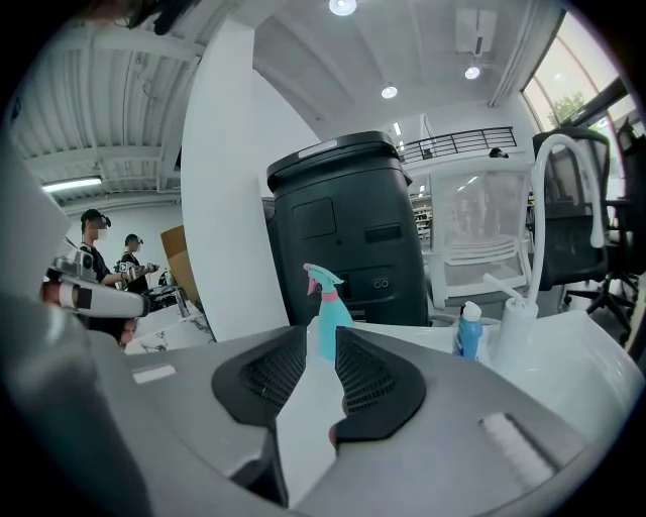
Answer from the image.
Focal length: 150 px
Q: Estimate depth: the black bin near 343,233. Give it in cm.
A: 48.9 cm.
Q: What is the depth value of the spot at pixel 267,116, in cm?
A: 167.2 cm.
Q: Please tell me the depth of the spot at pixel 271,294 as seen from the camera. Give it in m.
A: 0.526 m.
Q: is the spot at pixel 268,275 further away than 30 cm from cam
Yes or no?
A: Yes.
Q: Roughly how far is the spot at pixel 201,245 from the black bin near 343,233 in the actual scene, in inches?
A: 16.9 in.
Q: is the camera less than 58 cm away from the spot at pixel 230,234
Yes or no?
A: Yes.
